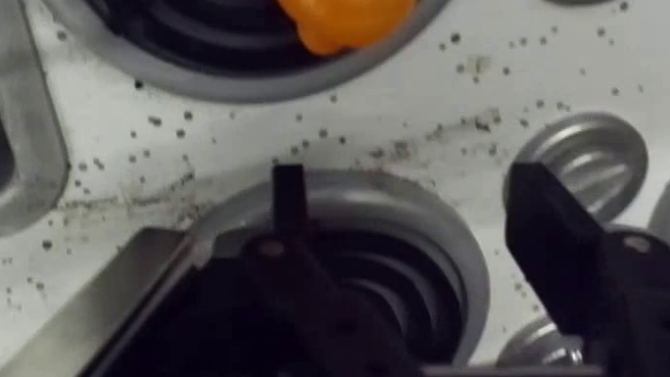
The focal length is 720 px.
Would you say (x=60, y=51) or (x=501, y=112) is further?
(x=501, y=112)

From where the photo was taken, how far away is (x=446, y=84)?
225mm

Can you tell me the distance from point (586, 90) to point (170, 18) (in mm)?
137

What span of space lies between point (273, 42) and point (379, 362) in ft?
0.411

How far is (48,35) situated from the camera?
0.629ft

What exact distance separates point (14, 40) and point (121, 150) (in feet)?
0.149

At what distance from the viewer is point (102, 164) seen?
0.713ft

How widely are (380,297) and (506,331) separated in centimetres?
7.2

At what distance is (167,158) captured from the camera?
22.1 centimetres

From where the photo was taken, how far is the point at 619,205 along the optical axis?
26.6cm

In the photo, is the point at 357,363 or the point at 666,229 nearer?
the point at 357,363

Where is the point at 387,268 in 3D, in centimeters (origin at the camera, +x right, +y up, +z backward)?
(1.7, -2.7, -24.5)

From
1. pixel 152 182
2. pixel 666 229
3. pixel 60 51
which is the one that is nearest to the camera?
pixel 60 51

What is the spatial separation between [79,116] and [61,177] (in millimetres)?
21

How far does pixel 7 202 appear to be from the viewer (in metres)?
0.212

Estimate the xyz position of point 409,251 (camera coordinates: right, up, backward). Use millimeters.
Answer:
(25, -21, -245)

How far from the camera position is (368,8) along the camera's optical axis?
0.166 metres

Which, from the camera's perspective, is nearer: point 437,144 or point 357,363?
point 357,363

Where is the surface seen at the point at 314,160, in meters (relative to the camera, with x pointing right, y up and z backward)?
(-0.007, 0.009, -0.231)

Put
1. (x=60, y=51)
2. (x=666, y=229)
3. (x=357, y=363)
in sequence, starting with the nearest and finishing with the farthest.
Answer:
(x=357, y=363), (x=60, y=51), (x=666, y=229)

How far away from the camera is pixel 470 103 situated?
0.758 feet

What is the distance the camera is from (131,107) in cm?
20.9
